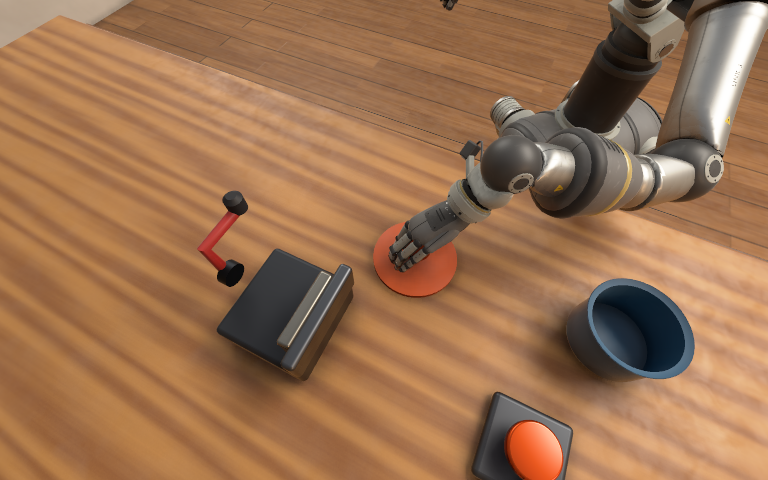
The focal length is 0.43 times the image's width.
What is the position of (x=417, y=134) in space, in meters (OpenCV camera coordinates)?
(0.181, -0.570, 1.868)

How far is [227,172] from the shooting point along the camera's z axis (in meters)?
0.694

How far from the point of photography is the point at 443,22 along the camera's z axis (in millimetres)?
2411

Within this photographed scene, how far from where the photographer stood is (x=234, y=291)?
22.38 inches

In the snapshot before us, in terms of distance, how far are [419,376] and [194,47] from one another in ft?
8.536

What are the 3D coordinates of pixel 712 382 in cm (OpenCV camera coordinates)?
(48.0, 20.8, 50.4)

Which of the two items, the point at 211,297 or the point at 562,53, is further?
the point at 562,53

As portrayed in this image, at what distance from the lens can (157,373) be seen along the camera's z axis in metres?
0.505

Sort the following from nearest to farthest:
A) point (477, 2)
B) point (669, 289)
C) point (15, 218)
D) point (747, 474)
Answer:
point (747, 474)
point (669, 289)
point (15, 218)
point (477, 2)

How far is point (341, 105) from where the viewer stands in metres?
1.978

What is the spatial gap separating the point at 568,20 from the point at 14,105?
2976mm

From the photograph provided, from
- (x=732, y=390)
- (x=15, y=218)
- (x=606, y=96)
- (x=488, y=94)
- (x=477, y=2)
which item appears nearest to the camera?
(x=732, y=390)

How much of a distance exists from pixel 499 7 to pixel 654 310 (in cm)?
273.4

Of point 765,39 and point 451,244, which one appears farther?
point 765,39

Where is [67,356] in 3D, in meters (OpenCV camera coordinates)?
(-0.472, 0.174, 0.515)

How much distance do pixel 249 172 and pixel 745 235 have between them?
2103mm

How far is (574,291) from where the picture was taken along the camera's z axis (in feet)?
1.880

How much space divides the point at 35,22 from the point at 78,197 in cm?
243.5

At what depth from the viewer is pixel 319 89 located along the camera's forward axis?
204.6 cm

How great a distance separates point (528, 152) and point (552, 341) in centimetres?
30.3

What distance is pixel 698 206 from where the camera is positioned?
5.397ft

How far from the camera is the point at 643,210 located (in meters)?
1.631

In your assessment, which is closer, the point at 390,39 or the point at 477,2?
the point at 390,39
